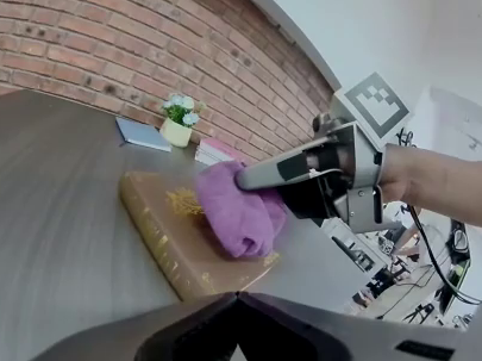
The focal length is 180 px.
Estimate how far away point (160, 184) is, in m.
0.255
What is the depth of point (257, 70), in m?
0.720
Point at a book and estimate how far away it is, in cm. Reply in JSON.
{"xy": [162, 204], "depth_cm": 21.9}
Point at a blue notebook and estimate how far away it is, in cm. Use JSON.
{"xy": [141, 134], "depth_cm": 51.7}
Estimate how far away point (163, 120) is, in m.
0.692
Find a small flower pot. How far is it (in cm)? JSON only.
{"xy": [177, 134], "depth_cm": 61.1}
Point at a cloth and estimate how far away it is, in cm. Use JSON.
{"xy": [246, 221], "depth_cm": 17.4}
